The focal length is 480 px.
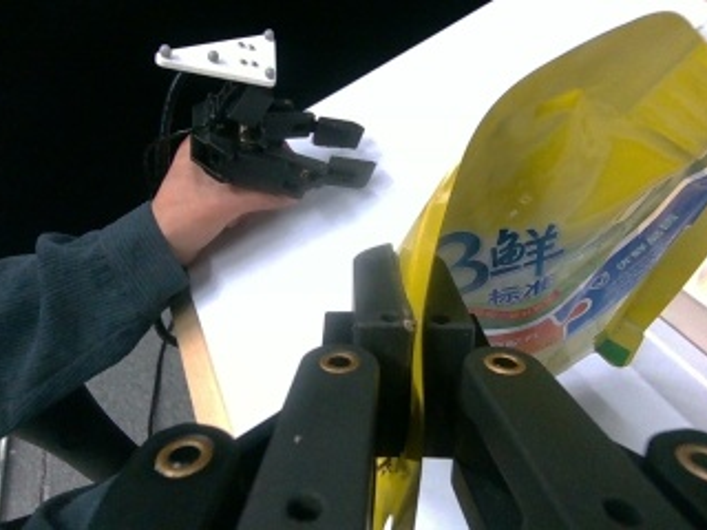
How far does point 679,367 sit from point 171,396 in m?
1.179

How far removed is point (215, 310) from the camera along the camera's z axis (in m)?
0.372

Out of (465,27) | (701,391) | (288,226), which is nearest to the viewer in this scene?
(701,391)

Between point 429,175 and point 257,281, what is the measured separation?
0.162 metres

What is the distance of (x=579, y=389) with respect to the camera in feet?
0.833

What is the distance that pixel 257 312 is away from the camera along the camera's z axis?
0.358 metres

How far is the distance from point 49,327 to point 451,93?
1.274 ft

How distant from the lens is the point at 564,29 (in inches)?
17.88

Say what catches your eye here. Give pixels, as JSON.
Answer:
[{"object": "pouch", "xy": [586, 210]}]

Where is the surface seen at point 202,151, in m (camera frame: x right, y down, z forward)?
(-0.108, -0.081, 0.340)

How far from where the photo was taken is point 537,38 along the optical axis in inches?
18.09

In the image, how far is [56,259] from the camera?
34.8 cm

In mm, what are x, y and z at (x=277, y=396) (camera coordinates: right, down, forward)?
(-49, 85, 309)

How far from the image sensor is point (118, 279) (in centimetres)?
35.6

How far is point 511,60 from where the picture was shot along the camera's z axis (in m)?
0.450

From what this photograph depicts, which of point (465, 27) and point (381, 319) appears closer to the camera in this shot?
point (381, 319)

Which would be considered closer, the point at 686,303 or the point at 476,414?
the point at 476,414

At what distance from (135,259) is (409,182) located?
0.221m
